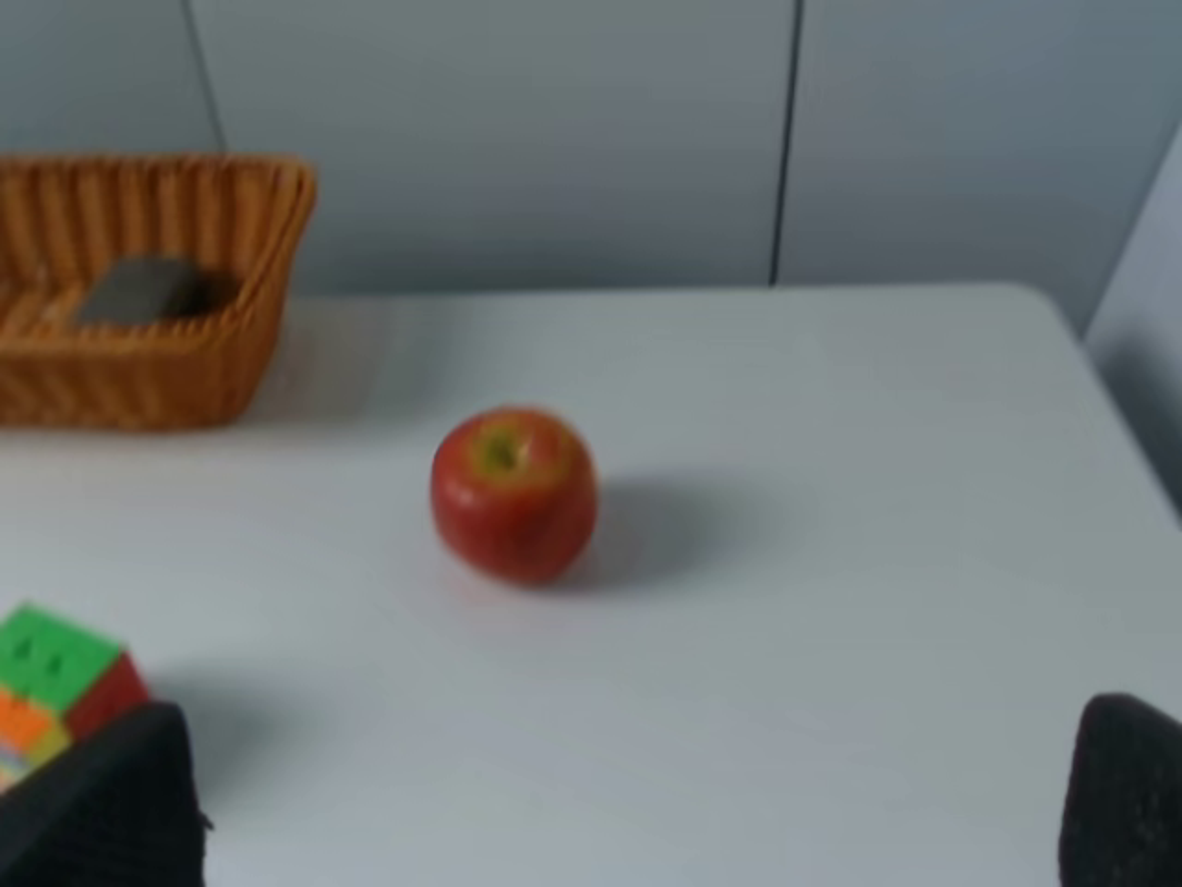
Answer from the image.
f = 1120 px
Q: how far is it the wicker basket at pixel (141, 287) to the red apple at pixel (512, 494)
Give it in centimeters.
A: ~31 cm
Q: Planning a pinch grasp on the red apple: how wide is it? Give it in centimeters.
A: ~7 cm
